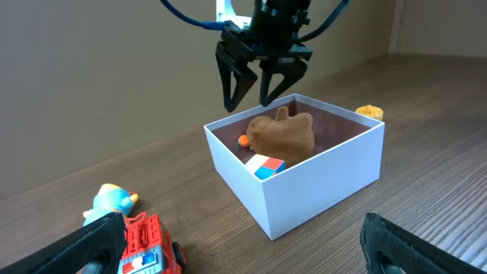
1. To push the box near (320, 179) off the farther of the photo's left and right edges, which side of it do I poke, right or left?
right
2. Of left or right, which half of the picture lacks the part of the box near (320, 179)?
left
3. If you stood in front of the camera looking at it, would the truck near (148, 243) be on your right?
yes
